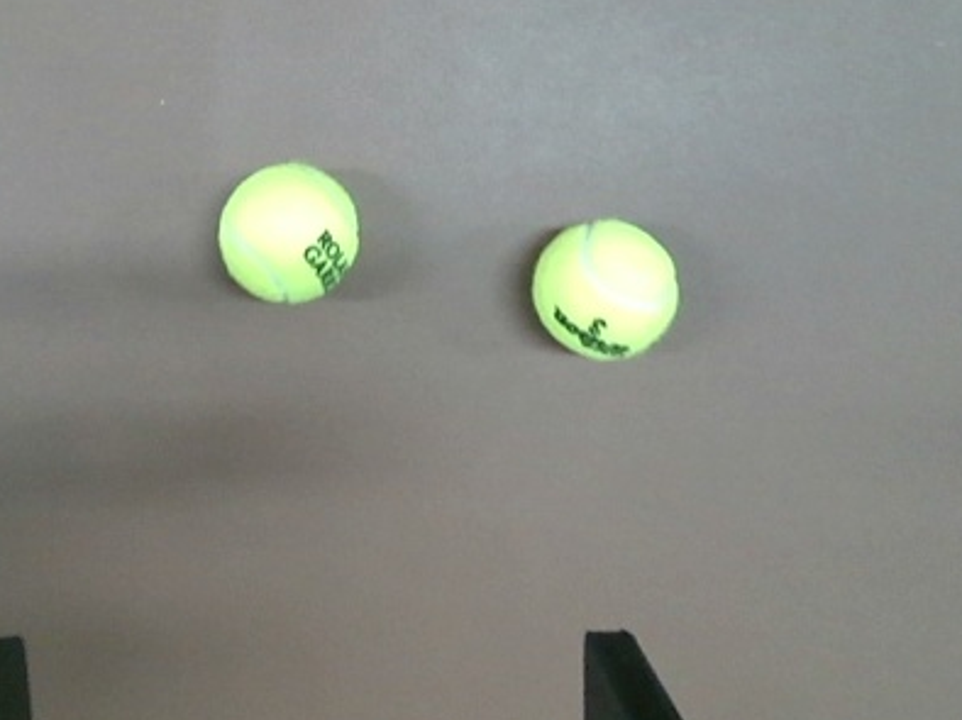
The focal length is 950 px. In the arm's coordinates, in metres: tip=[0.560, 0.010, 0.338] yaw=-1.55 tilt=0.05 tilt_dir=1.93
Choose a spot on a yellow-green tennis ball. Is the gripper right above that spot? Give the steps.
Yellow-green tennis ball: at (291, 223)
Going straight down, the gripper lands at: (372, 334)
Error right in the image ≈ -0.034 m
Error up in the image ≈ 0.062 m
Image right, in the arm's axes = (cos(yaw), sin(yaw)) = (cos(-1.55), sin(-1.55)) = (0.021, -1.000)
Image up, in the arm's axes = (-sin(yaw), cos(yaw)) = (1.000, 0.021)
Move = error right * image right + error up * image up = -0.034 * (0.021, -1.000) + 0.062 * (1.000, 0.021) = (0.061, 0.035) m
New position = tip + move = (0.560, 0.010) + (0.061, 0.035) = (0.621, 0.045) m
Length of the move = sqrt(0.061^2 + 0.035^2) = 0.070 m
Lined up (within 0.02 m)? 0.070 >= 0.02, so no
